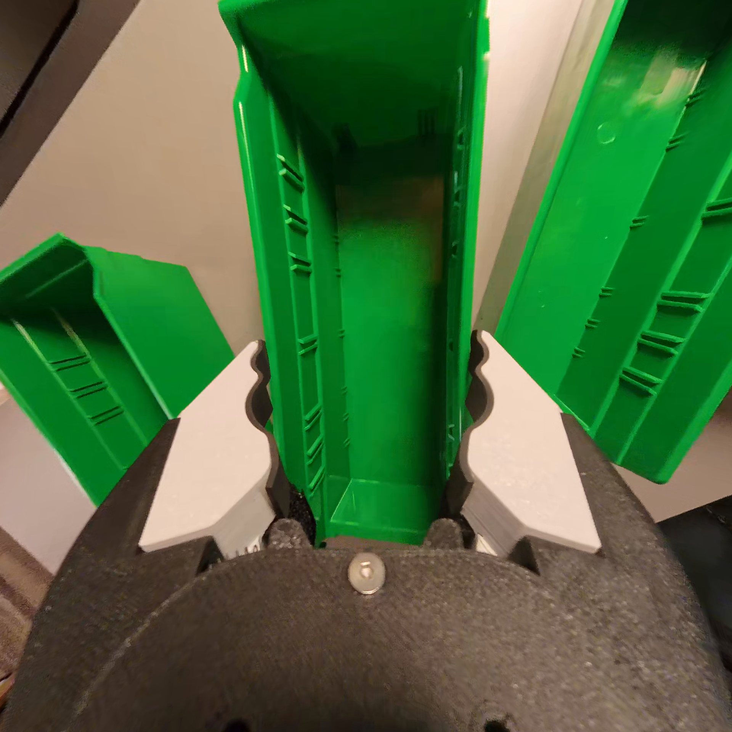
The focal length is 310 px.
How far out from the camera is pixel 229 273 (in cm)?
26.2

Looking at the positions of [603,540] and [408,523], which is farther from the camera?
[408,523]

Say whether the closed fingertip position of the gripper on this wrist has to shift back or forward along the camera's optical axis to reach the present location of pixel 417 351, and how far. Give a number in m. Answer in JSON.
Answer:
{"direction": "forward", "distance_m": 0.062}

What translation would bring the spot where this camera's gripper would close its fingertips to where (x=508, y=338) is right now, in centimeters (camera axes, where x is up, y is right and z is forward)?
(0.5, 10.8, 8.2)

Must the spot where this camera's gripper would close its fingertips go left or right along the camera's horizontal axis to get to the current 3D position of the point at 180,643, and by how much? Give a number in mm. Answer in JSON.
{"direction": "left", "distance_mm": 26}

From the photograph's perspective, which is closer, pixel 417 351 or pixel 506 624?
pixel 506 624

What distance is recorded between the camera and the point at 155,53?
22.2cm

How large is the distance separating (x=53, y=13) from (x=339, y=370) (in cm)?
33.3

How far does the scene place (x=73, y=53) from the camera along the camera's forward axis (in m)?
0.229

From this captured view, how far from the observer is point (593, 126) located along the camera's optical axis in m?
0.194

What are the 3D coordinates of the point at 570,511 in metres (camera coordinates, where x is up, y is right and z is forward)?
(-0.030, 0.042, 0.063)

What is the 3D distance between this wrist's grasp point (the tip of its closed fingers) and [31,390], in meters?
0.234

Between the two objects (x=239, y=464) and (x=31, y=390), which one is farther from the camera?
(x=31, y=390)

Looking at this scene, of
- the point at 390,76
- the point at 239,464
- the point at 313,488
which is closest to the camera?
the point at 239,464

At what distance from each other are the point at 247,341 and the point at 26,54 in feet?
0.873

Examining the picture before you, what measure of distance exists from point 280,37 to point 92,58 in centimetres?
22.0

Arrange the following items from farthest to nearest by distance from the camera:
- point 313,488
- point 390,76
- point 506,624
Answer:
point 313,488
point 390,76
point 506,624

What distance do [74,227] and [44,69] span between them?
111 mm

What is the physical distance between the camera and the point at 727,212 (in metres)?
0.146

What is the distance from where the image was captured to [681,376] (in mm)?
150

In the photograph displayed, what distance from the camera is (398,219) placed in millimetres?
196

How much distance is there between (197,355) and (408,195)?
18.8 cm

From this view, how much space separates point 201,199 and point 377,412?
0.724ft

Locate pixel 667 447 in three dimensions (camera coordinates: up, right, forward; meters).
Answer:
(-0.040, 0.148, 0.151)

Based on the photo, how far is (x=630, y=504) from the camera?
6.4 centimetres

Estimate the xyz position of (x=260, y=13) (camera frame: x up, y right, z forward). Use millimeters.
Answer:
(132, -39, 115)

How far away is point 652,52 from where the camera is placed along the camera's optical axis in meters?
0.184
